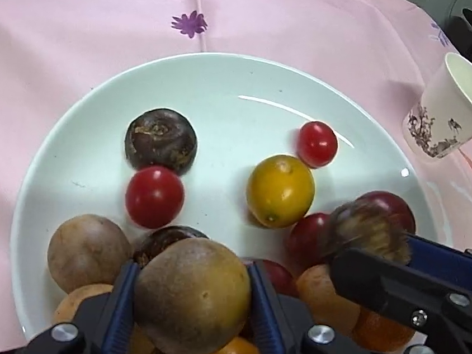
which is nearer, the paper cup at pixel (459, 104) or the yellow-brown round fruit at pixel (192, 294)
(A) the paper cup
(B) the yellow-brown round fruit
B

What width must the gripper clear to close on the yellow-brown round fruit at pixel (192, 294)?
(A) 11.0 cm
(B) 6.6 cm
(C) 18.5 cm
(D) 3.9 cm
D

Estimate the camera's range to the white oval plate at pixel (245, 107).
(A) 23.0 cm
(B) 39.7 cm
A

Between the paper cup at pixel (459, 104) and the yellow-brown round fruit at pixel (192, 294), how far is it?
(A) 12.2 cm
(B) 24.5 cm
B

